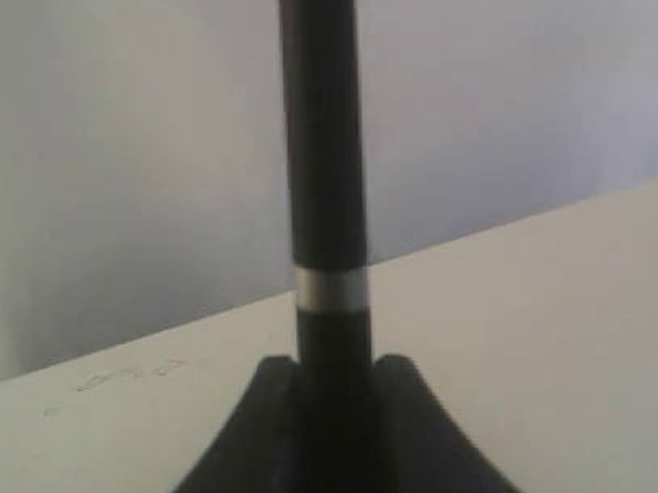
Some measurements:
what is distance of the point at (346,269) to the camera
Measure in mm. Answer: 98 mm
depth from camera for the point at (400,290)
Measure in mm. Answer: 470 mm
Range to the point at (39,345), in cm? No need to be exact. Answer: 57 cm
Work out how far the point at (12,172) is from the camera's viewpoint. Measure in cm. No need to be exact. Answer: 50 cm
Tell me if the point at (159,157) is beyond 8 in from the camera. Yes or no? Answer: yes
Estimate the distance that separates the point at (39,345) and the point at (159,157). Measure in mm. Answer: 175 mm
